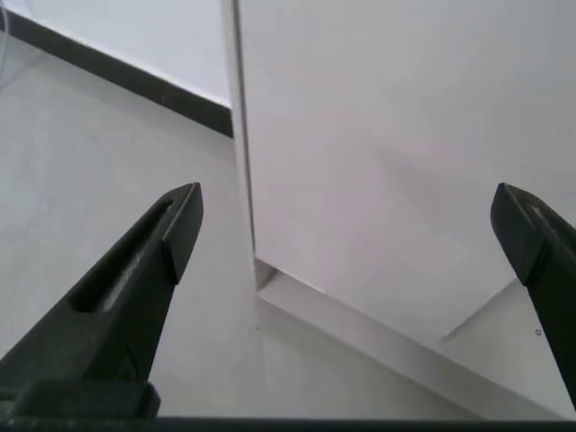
The surface at (493, 83) — depth?
A: 23.2 cm
B: 11.8 cm
C: 6.0 cm
A

Estimate how far from the lens the surface at (439, 257) is.
A: 76.5 cm
B: 18.6 cm
C: 37.7 cm
D: 9.2 cm
C

Next: the surface at (515, 142) or the surface at (22, 65), which is closer to the camera?
A: the surface at (22, 65)
B: the surface at (515, 142)
B

i need the depth for the surface at (145, 183)
A: 82.4 cm
B: 40.6 cm
C: 167.2 cm
A

I'd like the distance from the camera to the surface at (401, 370).
A: 134.2 cm
B: 64.3 cm
B

I'd like the distance from the camera to the surface at (7, 142).
A: 87.3 cm
B: 42.4 cm
A

Let me check the distance from the surface at (439, 257) to the surface at (401, 370).
A: 34.7 cm
B: 12.7 cm
C: 21.0 cm
A

